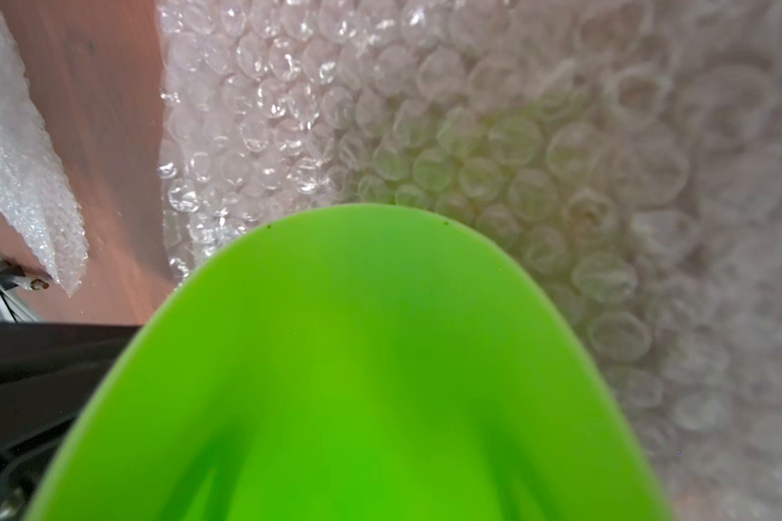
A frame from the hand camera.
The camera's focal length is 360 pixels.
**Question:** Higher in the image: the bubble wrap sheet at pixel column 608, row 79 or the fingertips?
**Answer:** the bubble wrap sheet at pixel column 608, row 79

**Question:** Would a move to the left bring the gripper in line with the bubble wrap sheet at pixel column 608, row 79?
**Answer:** no

